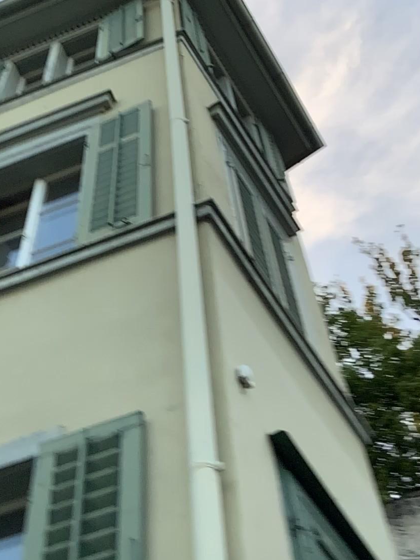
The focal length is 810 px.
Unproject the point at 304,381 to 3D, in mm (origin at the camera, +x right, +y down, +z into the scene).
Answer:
(543, 581, 4690)

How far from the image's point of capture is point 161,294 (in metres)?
3.99

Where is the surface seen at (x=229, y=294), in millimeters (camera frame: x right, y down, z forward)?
(95, 72, 3999)

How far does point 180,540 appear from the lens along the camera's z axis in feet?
9.13

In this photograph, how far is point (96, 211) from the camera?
487 centimetres

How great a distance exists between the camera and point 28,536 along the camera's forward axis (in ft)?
9.87

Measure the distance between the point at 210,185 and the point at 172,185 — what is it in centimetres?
31

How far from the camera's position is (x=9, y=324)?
4.28 metres

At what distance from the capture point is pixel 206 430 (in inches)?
120

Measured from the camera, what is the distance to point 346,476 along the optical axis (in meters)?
4.73

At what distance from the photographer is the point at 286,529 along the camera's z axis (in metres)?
3.22

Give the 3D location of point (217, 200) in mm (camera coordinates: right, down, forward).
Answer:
(46, -461, 4644)

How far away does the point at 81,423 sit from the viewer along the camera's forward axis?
3.47 metres
